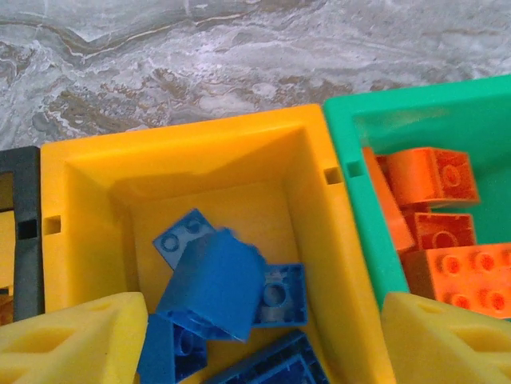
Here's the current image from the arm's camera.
- To retreat from the green bin seen at (368, 210), should a gripper at the image's centre head left or right in the picture?
- left
- Which side should I shove the green bin seen at (368, 210) from, left or right, so it slides out of the frame across the closer side edge?
- left
